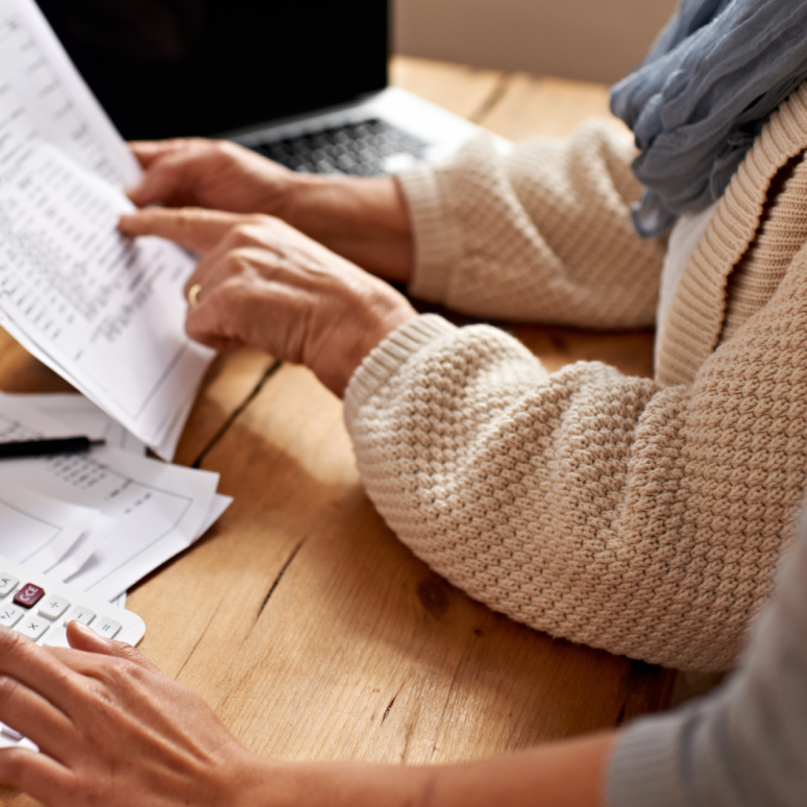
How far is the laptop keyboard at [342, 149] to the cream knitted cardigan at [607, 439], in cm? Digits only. 44.7
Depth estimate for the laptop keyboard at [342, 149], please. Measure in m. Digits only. 0.888
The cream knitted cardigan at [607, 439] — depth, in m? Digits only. 0.503
